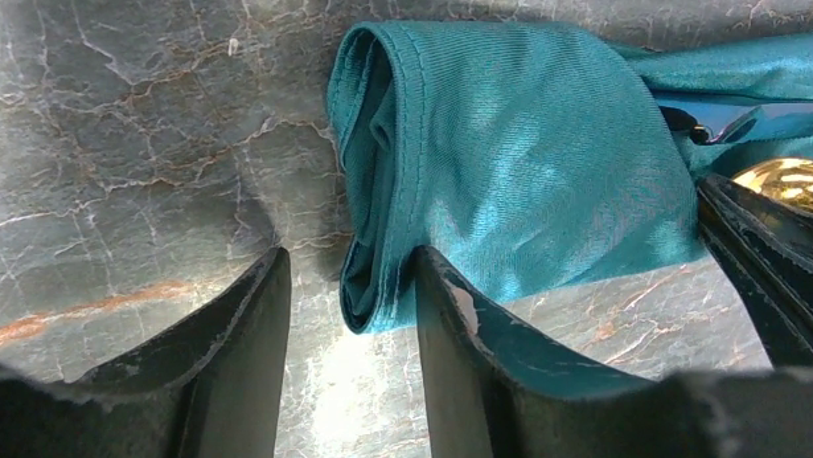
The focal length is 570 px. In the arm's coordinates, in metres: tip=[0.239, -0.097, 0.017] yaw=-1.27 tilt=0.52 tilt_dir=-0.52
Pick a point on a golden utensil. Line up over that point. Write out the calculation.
Golden utensil: at (799, 182)
Spot straight below the gripper: (350, 261)
Error right in the image ~ 0.170 m
Error up in the image ~ -0.010 m, ignoring height (the point only appears above the landing spot because of the viewpoint)
Image right, in the arm's axes = (cos(yaw), sin(yaw)) = (cos(-1.27), sin(-1.27)) = (0.296, -0.955)
Image up, in the arm's axes = (-sin(yaw), cos(yaw)) = (0.955, 0.296)
Move = error right * image right + error up * image up = 0.170 * (0.296, -0.955) + (-0.010) * (0.955, 0.296) = (0.041, -0.165) m
Goal = tip + move = (0.239, -0.097) + (0.041, -0.165) = (0.280, -0.262) m
Length of the move = sqrt(0.041**2 + (-0.165)**2) = 0.170 m
Lined up to begin with (within 0.02 m)? 0.170 >= 0.02, so no
